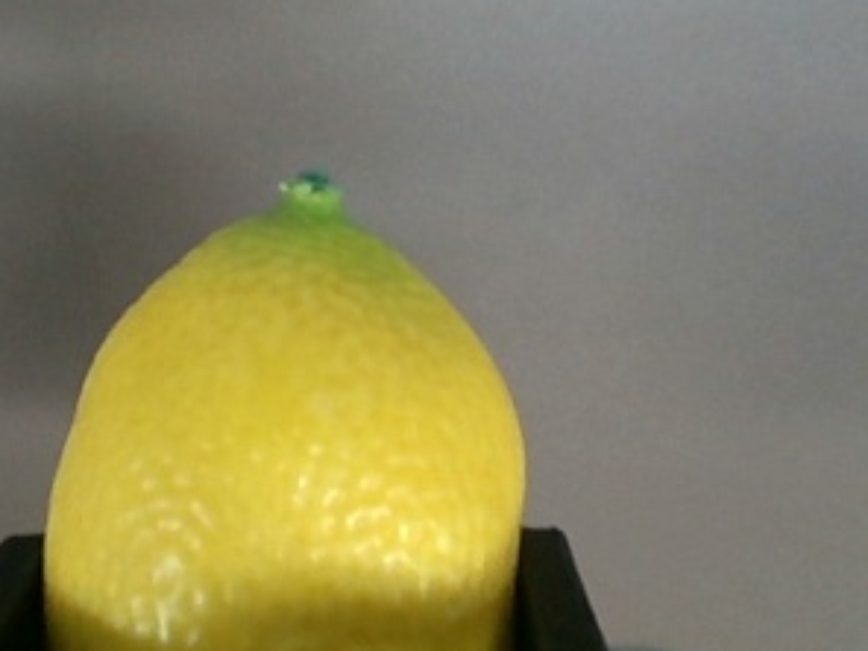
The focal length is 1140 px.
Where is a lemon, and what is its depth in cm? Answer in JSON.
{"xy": [282, 529], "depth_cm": 11.9}
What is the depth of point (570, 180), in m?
0.334
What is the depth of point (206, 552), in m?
0.120
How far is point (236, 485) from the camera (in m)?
0.121
